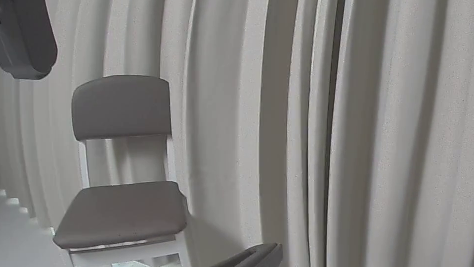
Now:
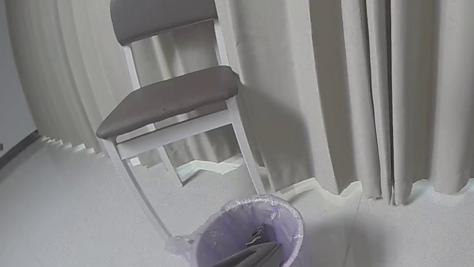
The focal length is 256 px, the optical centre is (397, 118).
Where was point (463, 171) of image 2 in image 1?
out of view
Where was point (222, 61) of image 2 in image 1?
[170, 175]
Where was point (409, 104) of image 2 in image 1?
[341, 248]
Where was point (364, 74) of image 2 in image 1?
[302, 222]
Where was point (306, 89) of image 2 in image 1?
[249, 223]
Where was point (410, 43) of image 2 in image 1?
[344, 199]
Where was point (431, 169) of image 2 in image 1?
out of view
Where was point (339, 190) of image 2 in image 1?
out of view
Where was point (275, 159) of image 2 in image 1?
out of view
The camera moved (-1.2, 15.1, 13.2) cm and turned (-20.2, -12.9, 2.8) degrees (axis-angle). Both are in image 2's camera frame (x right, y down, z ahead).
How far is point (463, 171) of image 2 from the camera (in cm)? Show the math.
Match in image 1: out of view, so can't triangulate
Estimated depth ~ 79.5 cm
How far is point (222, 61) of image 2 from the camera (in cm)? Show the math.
Match in image 1: (170, 175)
Lens distortion: too large to triangulate
Estimated depth ~ 80.7 cm
